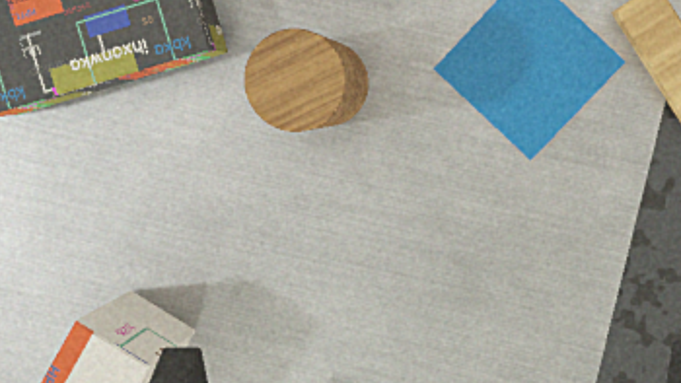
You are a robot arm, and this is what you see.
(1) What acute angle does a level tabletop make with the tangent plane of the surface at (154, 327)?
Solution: 90°.
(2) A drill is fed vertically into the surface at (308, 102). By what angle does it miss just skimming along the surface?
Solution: 90°.
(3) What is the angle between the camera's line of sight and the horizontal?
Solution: 78°.
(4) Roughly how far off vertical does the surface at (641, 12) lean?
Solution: 90°.
